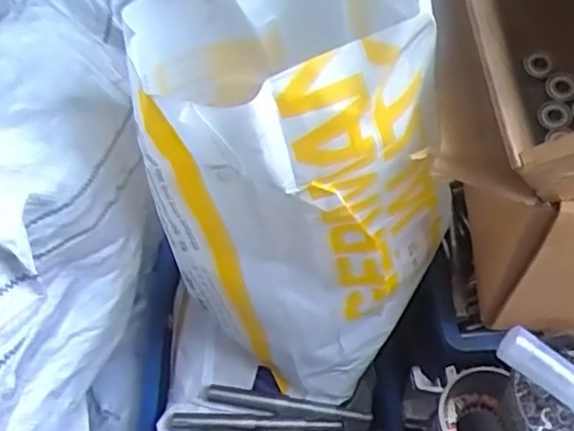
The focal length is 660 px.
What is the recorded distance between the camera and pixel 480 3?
1.652 ft

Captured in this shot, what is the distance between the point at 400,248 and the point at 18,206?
12.94 inches

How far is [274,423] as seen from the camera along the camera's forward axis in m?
0.742

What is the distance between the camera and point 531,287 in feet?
1.906

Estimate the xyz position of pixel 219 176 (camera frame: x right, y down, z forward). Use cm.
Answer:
(-5.2, -3.1, 52.5)

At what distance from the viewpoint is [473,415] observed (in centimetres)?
66.6

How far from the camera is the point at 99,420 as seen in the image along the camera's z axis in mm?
801

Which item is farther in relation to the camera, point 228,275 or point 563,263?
point 228,275

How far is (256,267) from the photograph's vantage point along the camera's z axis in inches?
24.58

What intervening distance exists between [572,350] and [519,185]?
0.769ft

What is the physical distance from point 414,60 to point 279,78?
10.8 cm

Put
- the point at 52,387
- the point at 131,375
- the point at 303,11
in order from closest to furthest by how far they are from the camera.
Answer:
the point at 52,387 → the point at 303,11 → the point at 131,375

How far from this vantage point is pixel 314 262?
59.9cm

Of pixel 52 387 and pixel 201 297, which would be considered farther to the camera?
pixel 201 297

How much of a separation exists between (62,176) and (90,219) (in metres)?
0.053

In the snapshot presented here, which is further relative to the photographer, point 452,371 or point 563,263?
point 452,371

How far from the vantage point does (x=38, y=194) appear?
46.2 centimetres

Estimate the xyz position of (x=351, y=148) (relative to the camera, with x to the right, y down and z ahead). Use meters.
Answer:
(0.047, -0.049, 0.485)

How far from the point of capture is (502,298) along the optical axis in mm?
608

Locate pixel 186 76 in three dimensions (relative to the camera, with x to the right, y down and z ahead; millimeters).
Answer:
(-91, -126, 612)

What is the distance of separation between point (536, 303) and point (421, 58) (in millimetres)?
265

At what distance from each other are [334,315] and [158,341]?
0.308 metres

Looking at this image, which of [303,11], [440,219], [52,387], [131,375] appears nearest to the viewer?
[52,387]
